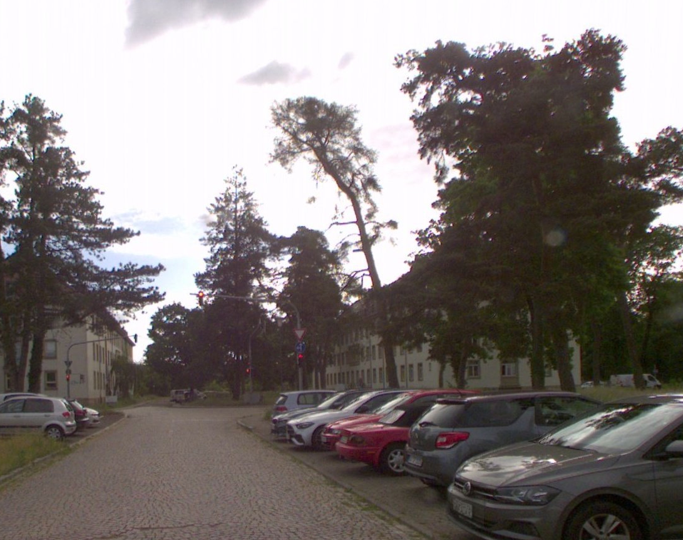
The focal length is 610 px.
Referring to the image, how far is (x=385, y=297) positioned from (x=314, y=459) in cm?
1066

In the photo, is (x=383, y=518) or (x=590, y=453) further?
(x=383, y=518)

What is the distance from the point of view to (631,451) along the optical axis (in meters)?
5.72

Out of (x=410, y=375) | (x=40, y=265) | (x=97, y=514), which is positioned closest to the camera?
(x=97, y=514)

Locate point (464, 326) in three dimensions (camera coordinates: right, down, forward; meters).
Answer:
(3.81, 1.88, 21.53)

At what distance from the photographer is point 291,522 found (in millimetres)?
6702

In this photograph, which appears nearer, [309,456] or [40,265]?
[309,456]

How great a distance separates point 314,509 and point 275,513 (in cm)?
57

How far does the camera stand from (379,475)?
10700mm

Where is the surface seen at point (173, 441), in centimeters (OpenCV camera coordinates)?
(-494, 488, 1696)

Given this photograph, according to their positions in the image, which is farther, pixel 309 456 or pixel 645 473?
pixel 309 456

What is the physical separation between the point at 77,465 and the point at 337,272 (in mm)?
30349

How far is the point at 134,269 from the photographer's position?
129 feet

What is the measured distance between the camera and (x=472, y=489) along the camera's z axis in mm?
6091

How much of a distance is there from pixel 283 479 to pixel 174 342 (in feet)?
215

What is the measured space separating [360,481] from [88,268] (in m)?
30.6

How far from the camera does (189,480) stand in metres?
9.41

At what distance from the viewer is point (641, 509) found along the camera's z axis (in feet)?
18.2

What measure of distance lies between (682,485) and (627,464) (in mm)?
458

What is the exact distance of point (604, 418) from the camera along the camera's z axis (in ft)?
21.8

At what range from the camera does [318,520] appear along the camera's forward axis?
6.88 meters

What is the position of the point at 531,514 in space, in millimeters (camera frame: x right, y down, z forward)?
(1563, 2046, 5387)

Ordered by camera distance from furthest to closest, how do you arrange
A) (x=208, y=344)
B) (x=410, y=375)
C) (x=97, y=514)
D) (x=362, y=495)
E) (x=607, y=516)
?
(x=410, y=375), (x=208, y=344), (x=362, y=495), (x=97, y=514), (x=607, y=516)
